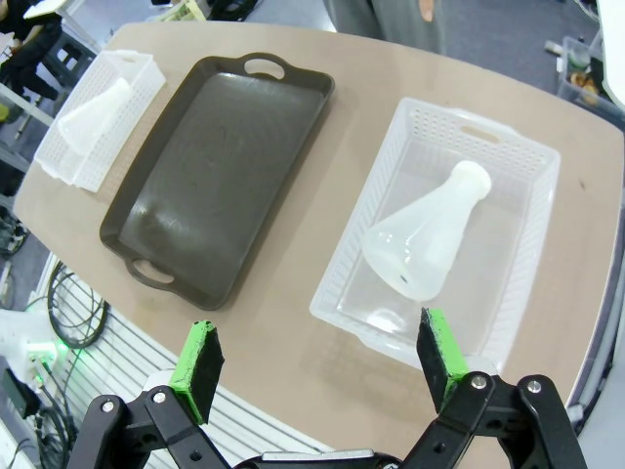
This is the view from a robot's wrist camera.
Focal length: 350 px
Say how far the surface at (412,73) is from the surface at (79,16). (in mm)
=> 3942
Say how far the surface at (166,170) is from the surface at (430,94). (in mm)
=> 443
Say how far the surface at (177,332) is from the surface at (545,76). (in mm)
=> 1927
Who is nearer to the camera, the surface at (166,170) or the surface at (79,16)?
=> surface at (166,170)
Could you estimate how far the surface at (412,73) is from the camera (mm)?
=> 499
